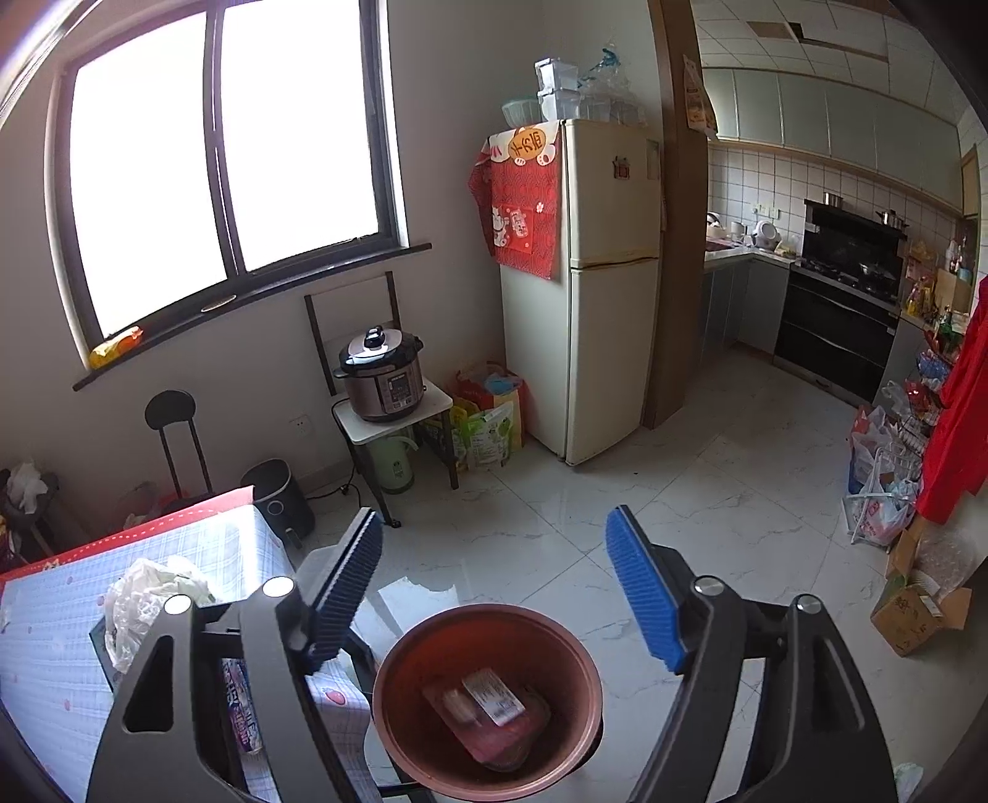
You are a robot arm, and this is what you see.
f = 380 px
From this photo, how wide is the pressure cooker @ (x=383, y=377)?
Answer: Something like 28.4 centimeters.
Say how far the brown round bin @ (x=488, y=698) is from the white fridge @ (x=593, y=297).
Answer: Looks like 118.8 centimeters.
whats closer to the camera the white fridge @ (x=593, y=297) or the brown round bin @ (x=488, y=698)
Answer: Going with the brown round bin.
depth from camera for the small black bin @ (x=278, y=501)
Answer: That's 123.0 centimeters.
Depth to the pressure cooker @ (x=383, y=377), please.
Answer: Roughly 116.5 centimeters from the viewpoint.
